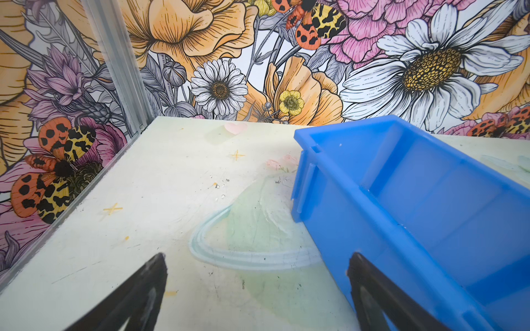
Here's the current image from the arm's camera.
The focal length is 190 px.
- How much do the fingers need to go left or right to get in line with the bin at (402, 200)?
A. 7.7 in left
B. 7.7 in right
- B. 7.7 in right
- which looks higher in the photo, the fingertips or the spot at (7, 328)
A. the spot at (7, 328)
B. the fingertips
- B. the fingertips
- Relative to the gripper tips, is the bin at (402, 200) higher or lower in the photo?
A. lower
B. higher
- B. higher
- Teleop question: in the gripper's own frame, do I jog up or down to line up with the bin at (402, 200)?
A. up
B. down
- B. down
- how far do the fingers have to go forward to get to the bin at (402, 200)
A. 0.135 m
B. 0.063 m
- A. 0.135 m
